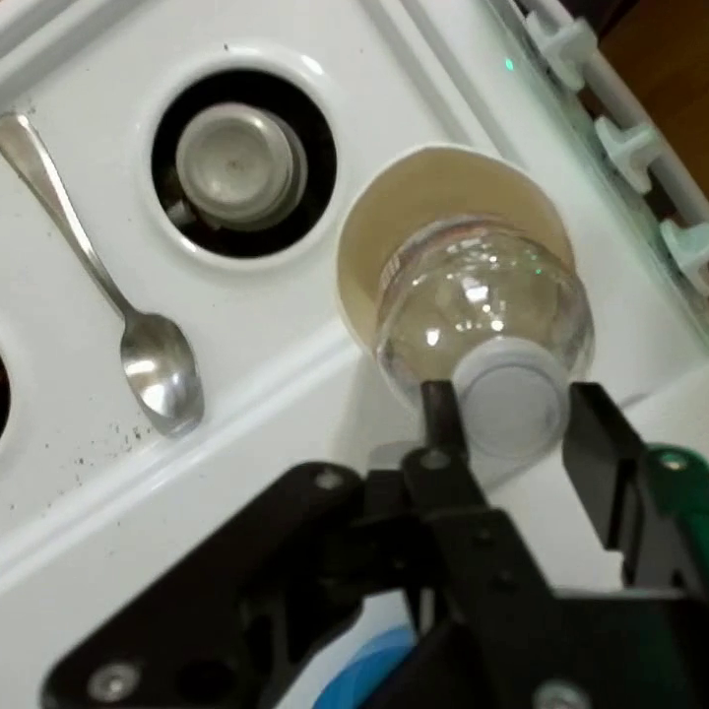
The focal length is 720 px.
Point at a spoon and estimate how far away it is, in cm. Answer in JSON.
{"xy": [160, 365], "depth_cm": 38.4}
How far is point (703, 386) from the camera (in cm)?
35.2
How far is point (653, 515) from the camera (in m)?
0.11
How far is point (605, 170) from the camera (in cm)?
38.7
